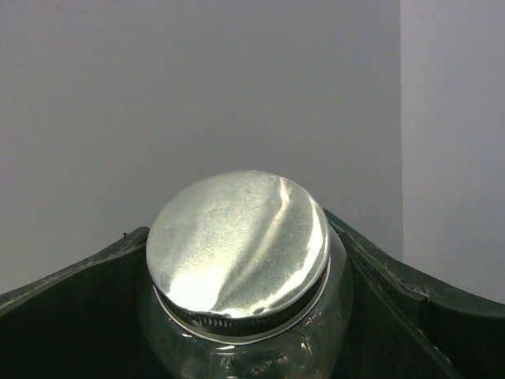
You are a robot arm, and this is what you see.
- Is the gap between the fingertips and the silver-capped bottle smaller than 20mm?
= No.
